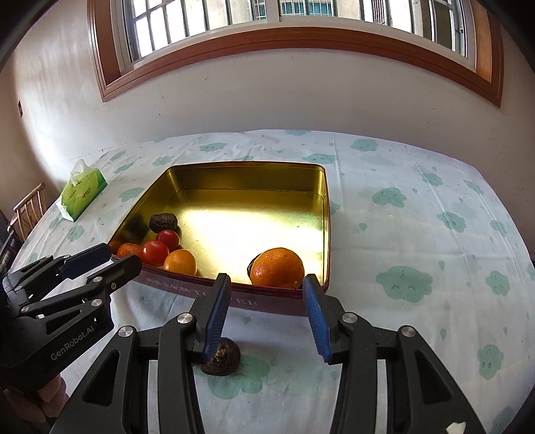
Can you estimate how wide the orange located at (279, 267) actually is?

40 millimeters

Distance of the gold tin tray from the lens?

279 millimeters

The orange located at (279, 267) is how far from the dark wrinkled fruit located at (223, 364)?

90 millimeters

